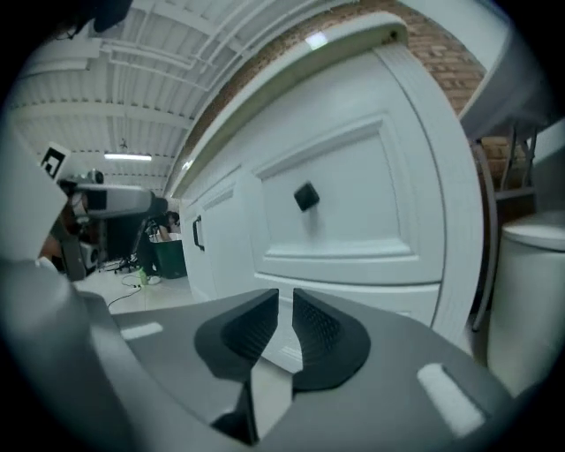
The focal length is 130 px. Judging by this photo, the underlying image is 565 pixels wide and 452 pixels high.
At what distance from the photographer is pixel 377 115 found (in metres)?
0.113

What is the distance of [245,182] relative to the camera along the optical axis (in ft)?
0.862

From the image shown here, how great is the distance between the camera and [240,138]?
262 millimetres

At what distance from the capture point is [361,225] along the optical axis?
0.147m

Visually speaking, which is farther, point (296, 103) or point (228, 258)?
point (228, 258)

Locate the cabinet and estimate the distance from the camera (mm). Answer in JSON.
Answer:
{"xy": [353, 203], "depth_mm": 150}

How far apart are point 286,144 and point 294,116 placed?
4.8 cm

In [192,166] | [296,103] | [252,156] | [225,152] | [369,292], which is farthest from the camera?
[192,166]

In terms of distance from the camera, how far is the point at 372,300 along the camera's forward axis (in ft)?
0.444

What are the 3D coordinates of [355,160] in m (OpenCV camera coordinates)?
(0.087, -0.077, 0.141)

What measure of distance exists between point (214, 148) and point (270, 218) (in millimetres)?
267

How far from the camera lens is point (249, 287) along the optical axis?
0.283 metres

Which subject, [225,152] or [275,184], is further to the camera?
[225,152]

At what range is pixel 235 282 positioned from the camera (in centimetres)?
32.1

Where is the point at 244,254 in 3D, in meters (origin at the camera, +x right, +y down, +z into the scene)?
(-0.088, 0.069, 0.288)

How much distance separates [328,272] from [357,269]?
4.0 centimetres

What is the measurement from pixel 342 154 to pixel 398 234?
0.116 meters

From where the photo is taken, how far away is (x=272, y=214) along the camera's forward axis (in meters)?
0.229
